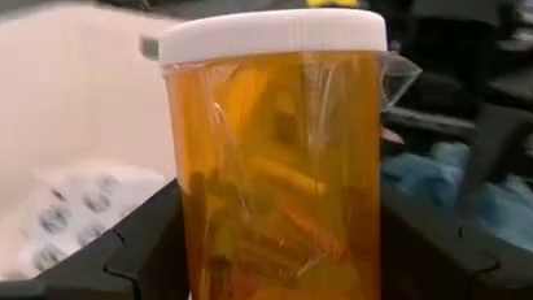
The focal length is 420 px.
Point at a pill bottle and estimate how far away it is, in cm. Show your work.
Position in the image: (280, 186)
Edge pixels: (177, 175), (378, 175)
Size in the image = 378 - 177 = 201 px
Physical size ≈ 4.0 cm
Depth = focal length × physical size / size in the image = 420 × 4.0 / 201 = 8.4 cm
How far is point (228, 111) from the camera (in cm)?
7.8
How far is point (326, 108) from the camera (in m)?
0.077
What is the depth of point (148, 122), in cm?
56.2
